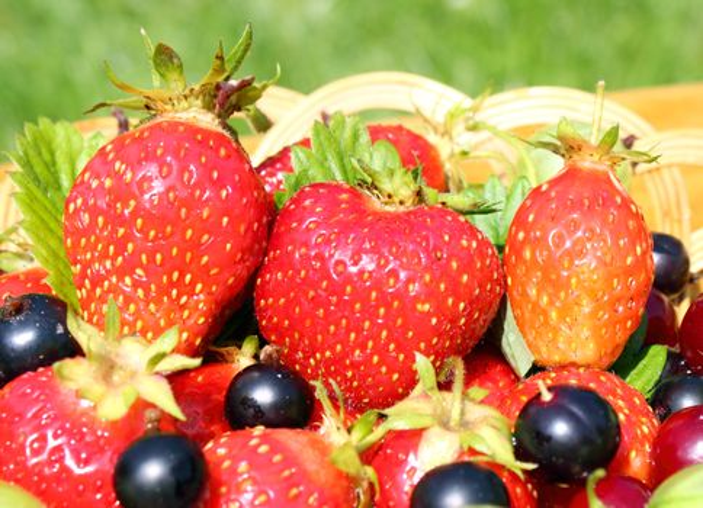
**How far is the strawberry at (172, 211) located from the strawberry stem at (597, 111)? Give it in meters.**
0.056 m.

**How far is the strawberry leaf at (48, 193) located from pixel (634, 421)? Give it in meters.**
0.088 m.

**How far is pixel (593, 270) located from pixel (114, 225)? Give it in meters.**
0.058 m.

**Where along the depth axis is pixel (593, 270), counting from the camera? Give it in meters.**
0.233 m.

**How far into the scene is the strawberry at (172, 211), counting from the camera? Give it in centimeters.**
22.7 cm.

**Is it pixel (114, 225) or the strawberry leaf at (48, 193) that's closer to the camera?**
Pixel (114, 225).

